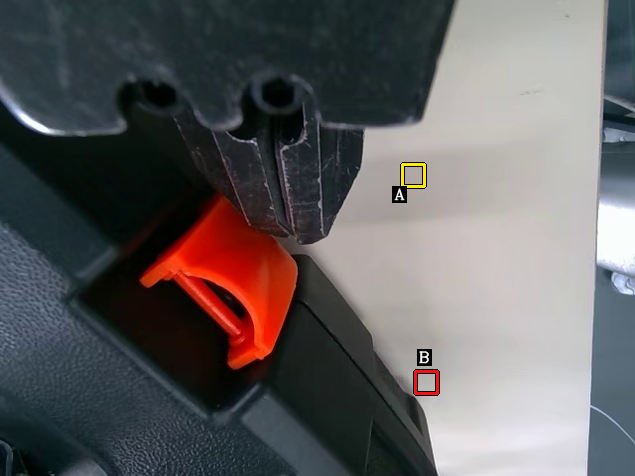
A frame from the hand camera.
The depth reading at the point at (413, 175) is 4 in.
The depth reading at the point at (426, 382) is 6 in.
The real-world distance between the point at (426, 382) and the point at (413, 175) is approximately 3 in.
